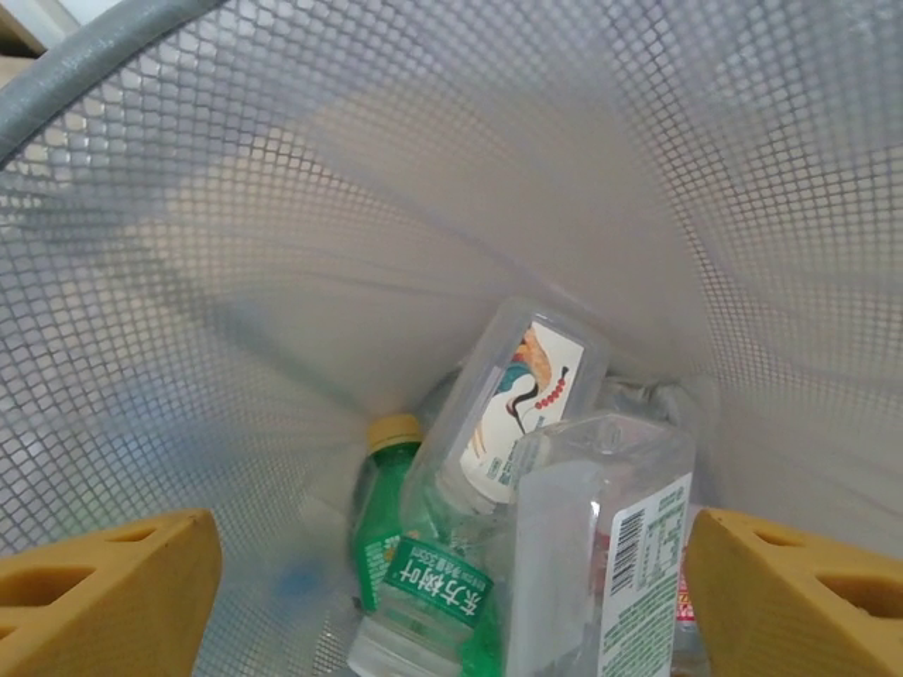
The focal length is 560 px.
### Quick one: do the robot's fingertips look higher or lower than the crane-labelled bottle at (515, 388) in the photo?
lower

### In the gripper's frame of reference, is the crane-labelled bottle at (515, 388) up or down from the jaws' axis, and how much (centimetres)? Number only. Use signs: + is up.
-5.1

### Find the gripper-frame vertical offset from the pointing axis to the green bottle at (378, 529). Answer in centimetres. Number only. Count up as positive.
-12.0

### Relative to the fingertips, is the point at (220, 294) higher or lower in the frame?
higher

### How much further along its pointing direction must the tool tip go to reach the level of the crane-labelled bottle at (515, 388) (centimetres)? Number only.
12.8

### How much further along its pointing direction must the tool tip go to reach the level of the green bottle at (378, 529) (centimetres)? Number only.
11.7

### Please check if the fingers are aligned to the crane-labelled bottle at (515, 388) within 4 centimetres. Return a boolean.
false

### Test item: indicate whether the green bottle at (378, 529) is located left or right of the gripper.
left

